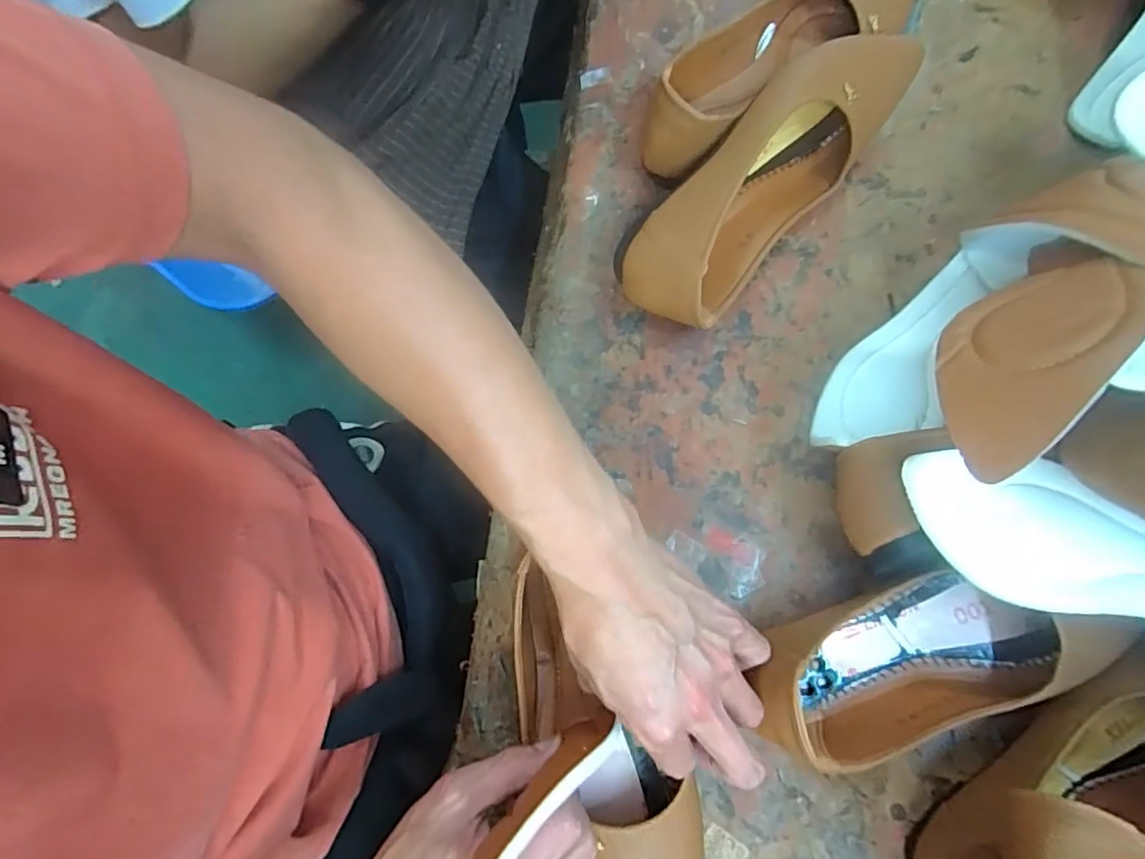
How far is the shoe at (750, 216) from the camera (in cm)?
40.9
